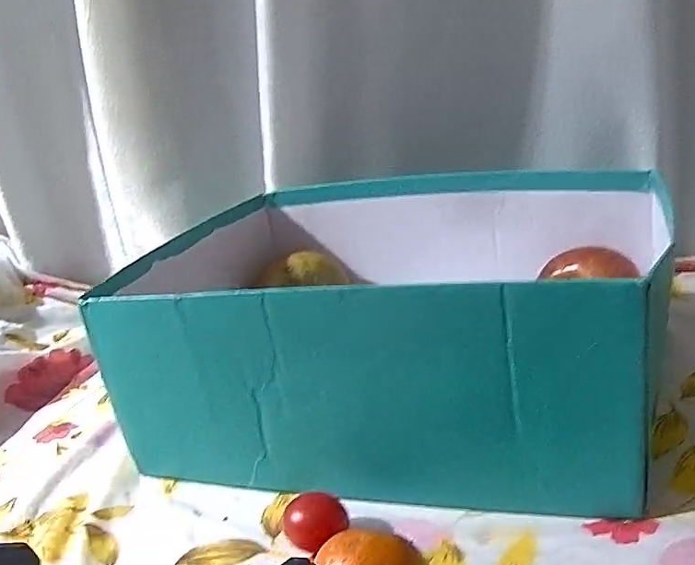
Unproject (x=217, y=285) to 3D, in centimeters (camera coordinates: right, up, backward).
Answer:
(-8.9, 0.0, -46.5)

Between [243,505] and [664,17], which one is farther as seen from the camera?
[664,17]

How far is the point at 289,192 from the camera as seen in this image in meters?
0.503

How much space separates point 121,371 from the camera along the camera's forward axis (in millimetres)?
347

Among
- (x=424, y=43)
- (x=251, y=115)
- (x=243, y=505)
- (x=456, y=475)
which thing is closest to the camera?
(x=456, y=475)

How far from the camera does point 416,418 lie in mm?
279

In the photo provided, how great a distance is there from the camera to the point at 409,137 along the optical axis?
521 millimetres

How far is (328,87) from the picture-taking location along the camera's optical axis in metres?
0.504

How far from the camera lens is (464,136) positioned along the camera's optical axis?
51.7cm

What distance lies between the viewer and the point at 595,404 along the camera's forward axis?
0.805 feet

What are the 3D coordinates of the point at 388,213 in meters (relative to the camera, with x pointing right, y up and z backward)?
(0.027, 0.048, -0.478)

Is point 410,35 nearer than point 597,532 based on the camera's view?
No

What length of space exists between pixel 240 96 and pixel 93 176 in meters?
0.176

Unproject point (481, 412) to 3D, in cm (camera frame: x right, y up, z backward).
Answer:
(5.3, -5.1, -26.4)

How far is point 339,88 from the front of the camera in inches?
19.86

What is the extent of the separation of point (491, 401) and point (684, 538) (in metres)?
0.099

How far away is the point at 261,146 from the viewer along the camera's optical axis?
0.539m

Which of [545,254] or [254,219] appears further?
[254,219]

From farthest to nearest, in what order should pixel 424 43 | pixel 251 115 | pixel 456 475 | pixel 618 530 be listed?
pixel 251 115 > pixel 424 43 > pixel 456 475 > pixel 618 530

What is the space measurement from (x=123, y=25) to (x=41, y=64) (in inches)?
4.74

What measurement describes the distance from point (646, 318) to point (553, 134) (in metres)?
0.304

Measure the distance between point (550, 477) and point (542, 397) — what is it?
0.040m

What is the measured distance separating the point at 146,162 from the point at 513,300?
39.6 centimetres
